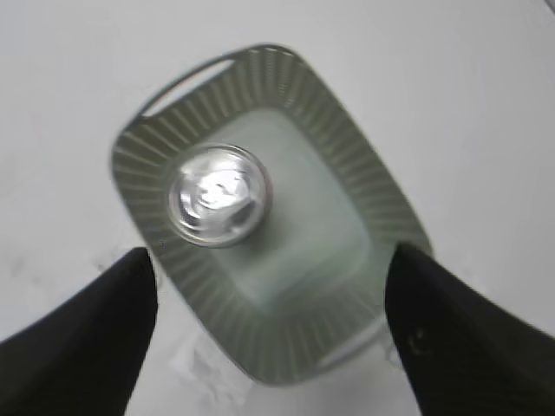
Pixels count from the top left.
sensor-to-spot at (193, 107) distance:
30.5 cm
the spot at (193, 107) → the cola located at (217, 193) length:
10.4 cm
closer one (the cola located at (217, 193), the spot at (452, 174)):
the cola located at (217, 193)
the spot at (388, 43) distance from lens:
35.9 cm
